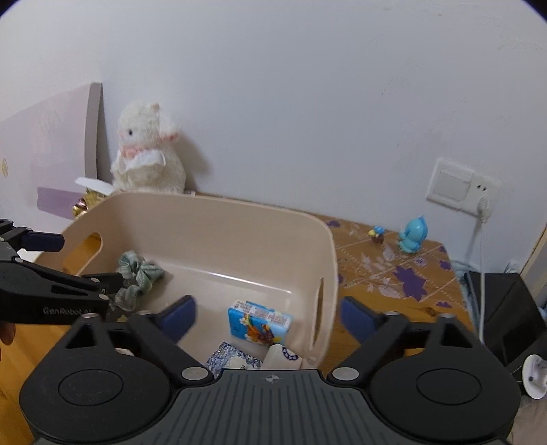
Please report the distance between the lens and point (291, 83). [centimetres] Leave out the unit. 40.1
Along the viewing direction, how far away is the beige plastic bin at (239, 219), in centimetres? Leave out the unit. 30.9
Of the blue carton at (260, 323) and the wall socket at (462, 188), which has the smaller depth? blue carton
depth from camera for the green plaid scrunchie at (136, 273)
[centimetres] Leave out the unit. 30.9
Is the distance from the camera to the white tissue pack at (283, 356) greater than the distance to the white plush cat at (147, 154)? no
